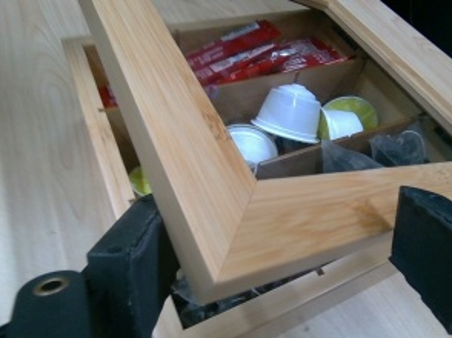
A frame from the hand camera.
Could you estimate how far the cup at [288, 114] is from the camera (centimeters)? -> 22.9 centimeters
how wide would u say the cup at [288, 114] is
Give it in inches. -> 1.6 inches
